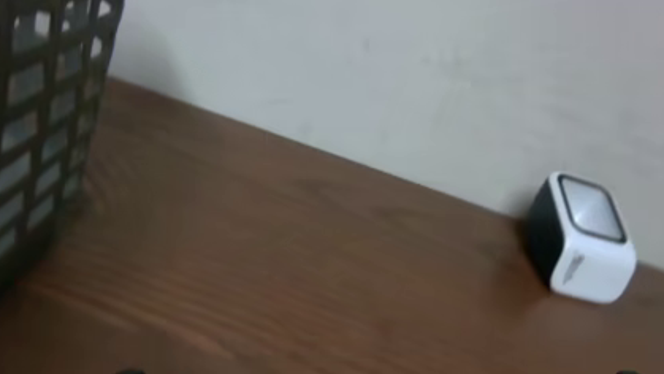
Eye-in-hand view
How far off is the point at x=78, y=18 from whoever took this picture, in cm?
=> I'd estimate 26.2 cm.
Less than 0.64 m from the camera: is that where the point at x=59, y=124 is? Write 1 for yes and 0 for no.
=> 1
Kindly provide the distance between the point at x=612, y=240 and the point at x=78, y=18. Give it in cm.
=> About 49.4 cm, straight-line.
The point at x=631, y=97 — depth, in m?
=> 0.560 m, roughly.
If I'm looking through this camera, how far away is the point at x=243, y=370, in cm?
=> 31.2 cm, roughly.
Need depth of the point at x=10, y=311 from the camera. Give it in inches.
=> 11.9 in or so.
